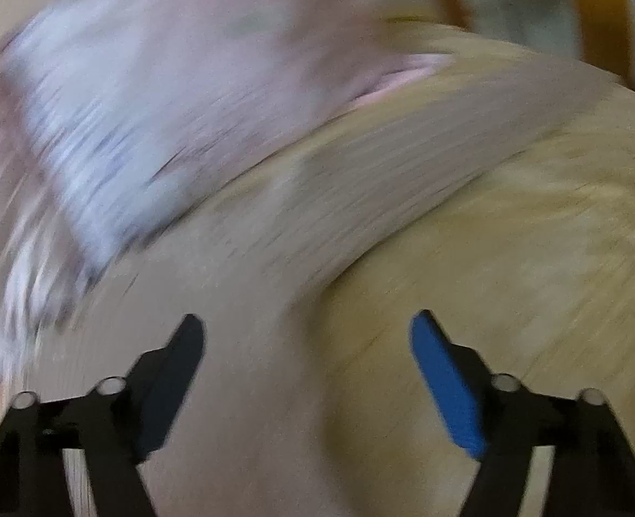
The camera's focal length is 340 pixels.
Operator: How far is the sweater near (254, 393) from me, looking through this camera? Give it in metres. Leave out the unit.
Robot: 0.197
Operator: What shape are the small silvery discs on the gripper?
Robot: Round
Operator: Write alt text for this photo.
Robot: A blurry view of a black gripper over a greyish-beige fabric item lying on a yellowish cover.
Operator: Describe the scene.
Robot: A greyish-beige fabric item with a long, sleeve-like part lies across a yellowish cover. A pale pink and bluish cushion-like item is at the upper left, and two black gripper fingers reach in from the bottom. The whole view is blurred.
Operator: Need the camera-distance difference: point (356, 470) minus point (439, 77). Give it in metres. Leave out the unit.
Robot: -0.158
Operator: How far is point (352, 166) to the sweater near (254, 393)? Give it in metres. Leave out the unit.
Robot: 0.197
